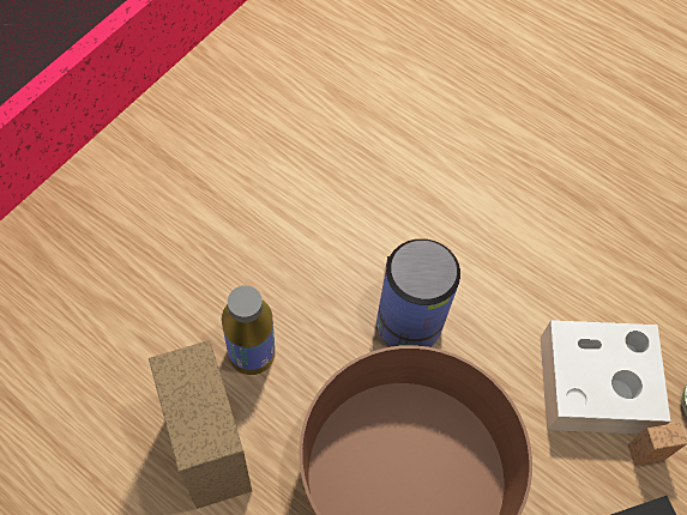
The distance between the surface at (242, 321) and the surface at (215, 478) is 136mm.
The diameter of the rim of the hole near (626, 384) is 28mm.
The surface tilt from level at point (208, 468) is 90°.
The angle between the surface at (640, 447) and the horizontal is 90°.
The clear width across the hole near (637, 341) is 23mm.
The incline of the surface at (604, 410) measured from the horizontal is 0°.
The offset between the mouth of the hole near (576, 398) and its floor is 4mm.
